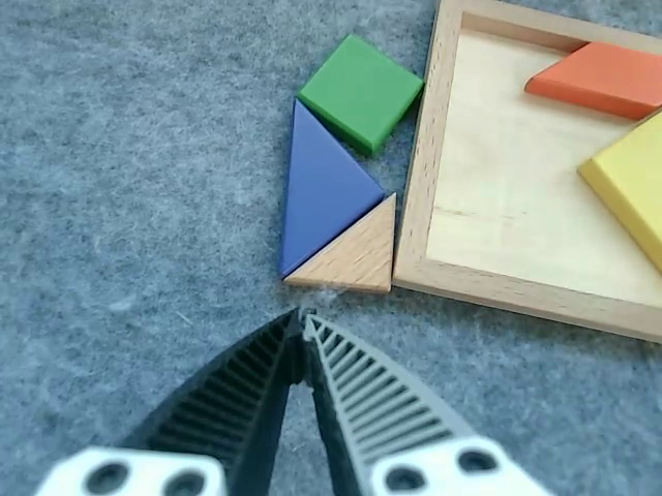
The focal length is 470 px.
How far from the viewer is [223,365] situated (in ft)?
0.334

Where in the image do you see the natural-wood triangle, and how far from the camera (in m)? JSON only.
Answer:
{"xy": [358, 259], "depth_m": 0.146}

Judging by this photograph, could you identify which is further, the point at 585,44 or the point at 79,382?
the point at 585,44

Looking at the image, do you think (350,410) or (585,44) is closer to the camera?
(350,410)

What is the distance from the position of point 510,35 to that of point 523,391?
12.9 cm

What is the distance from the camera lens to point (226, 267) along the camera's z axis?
14.6 cm

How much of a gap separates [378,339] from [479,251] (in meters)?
0.046

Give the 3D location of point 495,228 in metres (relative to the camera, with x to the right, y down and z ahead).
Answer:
(0.060, -0.005, 0.160)

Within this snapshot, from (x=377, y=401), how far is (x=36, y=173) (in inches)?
5.03

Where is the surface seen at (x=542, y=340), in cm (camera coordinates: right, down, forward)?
(7.1, 3.2, 15.2)

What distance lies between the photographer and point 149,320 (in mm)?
139

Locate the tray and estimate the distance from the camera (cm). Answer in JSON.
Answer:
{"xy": [417, 186], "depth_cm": 15.7}

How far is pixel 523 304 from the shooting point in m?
0.153

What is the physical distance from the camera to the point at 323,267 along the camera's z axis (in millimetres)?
145

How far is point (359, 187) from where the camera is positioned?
153mm

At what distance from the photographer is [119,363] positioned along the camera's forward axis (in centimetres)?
13.6

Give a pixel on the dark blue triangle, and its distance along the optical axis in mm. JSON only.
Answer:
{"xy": [322, 192], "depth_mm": 152}

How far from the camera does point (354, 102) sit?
0.523 feet

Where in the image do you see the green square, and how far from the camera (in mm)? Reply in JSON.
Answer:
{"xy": [362, 91], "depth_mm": 161}

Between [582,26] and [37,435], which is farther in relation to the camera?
[582,26]

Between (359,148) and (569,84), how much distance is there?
0.083m
